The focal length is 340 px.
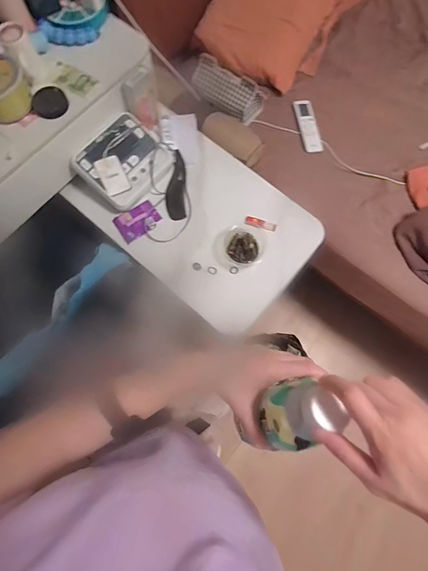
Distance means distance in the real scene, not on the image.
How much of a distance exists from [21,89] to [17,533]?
0.816 m

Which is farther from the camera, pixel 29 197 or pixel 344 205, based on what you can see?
pixel 344 205

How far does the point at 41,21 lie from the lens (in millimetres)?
778

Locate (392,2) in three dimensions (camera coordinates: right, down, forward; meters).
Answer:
(0.615, -0.973, 1.156)

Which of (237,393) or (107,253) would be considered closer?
(237,393)

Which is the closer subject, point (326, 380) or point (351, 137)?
point (326, 380)

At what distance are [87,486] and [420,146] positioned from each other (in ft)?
3.887

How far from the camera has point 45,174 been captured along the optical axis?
793mm

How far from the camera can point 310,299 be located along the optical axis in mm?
1316

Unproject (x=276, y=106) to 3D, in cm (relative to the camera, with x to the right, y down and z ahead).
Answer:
(19.2, -55.2, 103.6)

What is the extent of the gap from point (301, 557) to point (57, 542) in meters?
1.207

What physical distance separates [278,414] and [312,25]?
1.169 meters

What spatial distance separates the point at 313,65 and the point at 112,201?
2.526 feet

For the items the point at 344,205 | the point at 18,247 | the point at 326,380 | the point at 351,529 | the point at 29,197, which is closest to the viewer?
the point at 326,380

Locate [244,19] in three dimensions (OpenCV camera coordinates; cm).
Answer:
(9.2, -80.7, 101.9)

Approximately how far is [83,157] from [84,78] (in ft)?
0.558

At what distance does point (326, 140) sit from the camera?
1.041 m

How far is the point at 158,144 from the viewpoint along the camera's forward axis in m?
0.877

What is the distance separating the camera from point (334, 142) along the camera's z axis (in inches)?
40.86

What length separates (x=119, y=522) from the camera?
0.236 meters

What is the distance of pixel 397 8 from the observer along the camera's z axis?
114.7 centimetres

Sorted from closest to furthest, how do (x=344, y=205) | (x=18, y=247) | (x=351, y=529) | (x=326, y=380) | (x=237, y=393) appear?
(x=326, y=380)
(x=237, y=393)
(x=344, y=205)
(x=351, y=529)
(x=18, y=247)

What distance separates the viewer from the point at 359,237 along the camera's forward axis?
0.957 m
